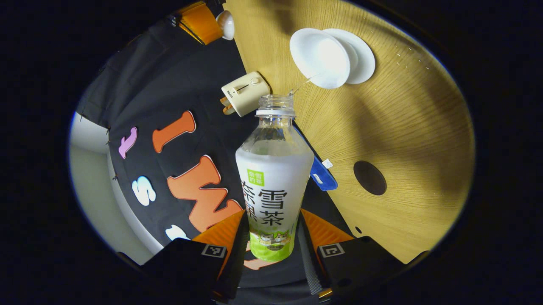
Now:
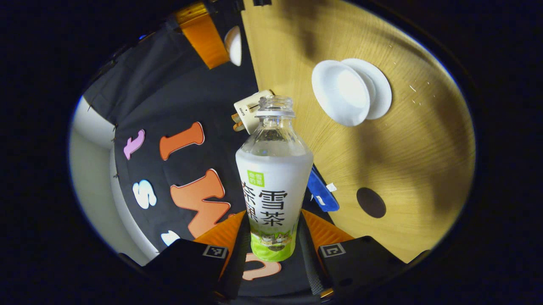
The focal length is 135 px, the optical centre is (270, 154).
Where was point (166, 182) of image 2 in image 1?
[162, 174]
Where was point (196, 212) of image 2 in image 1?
[194, 201]
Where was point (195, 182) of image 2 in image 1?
[191, 170]
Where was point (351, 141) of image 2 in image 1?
[341, 111]
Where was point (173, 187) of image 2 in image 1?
[169, 179]
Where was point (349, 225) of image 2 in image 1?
[349, 205]
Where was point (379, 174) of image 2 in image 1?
[374, 144]
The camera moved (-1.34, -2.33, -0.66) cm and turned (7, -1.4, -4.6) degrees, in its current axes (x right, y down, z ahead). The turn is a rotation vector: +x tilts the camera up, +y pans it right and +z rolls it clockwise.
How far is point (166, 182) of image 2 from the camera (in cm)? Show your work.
Match in image 1: (162, 174)
Lens distortion: too large to triangulate
Depth ≈ 53.5 cm
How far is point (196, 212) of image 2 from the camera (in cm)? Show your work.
Match in image 1: (194, 201)
Lens distortion: too large to triangulate
Depth ≈ 51.8 cm
